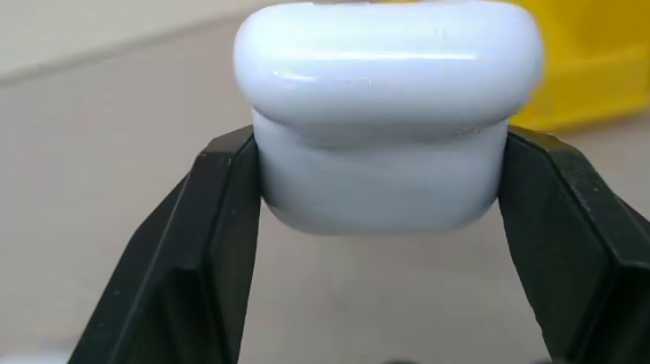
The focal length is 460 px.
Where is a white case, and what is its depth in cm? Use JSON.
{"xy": [388, 115], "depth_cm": 7.2}
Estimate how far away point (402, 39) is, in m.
0.071
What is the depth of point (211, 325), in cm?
6.5
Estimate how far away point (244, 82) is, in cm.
7.5
